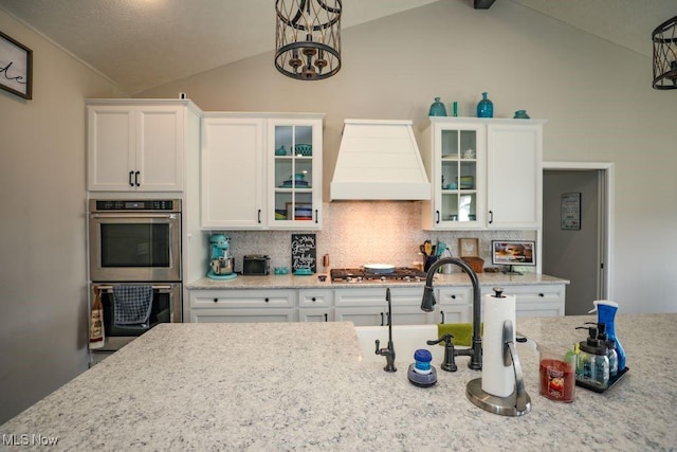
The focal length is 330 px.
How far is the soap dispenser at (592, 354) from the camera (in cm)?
100.8
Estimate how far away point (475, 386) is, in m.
0.90
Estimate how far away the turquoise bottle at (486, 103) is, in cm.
318.0
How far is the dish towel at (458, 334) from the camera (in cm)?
156.3
